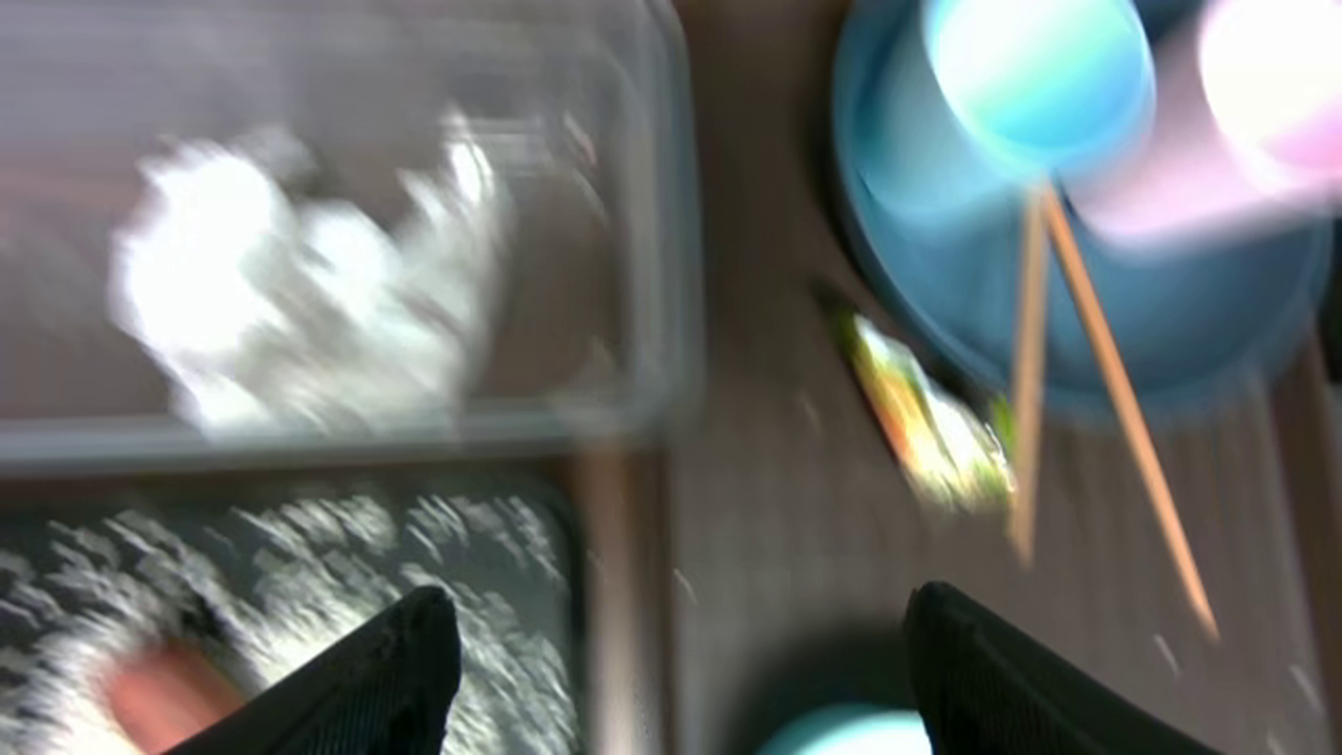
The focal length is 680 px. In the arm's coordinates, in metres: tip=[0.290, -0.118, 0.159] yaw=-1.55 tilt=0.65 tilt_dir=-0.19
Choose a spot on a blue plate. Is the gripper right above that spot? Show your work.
Blue plate: at (1208, 311)
Where the gripper would land: (604, 545)
Offset right in the picture ≈ 0.239 m
Offset up in the picture ≈ 0.092 m
Picture right, in the arm's axes = (cos(yaw), sin(yaw)) = (cos(-1.55), sin(-1.55)) = (0.021, -1.000)
Picture up, in the arm's axes = (-sin(yaw), cos(yaw)) = (1.000, 0.021)
Move = offset right · picture right + offset up · picture up = 0.239 · (0.021, -1.000) + 0.092 · (1.000, 0.021) = (0.097, -0.237) m
New position = tip + move = (0.290, -0.118) + (0.097, -0.237) = (0.387, -0.355) m
Distance to move = √(0.097² + (-0.237)²) = 0.256 m
Lined up (within 0.02 m)? 0.256 ≥ 0.02, so no
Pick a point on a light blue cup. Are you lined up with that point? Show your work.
Light blue cup: at (1013, 87)
Where the gripper would land: (604, 545)
Offset right in the picture ≈ 0.130 m
Offset up in the picture ≈ 0.155 m
Picture right, in the arm's axes = (cos(yaw), sin(yaw)) = (cos(-1.55), sin(-1.55)) = (0.021, -1.000)
Picture up, in the arm's axes = (-sin(yaw), cos(yaw)) = (1.000, 0.021)
Move = offset right · picture right + offset up · picture up = 0.130 · (0.021, -1.000) + 0.155 · (1.000, 0.021) = (0.158, -0.127) m
New position = tip + move = (0.290, -0.118) + (0.158, -0.127) = (0.448, -0.245) m
Distance to move = √(0.158² + (-0.127)²) = 0.203 m
Lined up (within 0.02 m)? 0.203 ≥ 0.02, so no
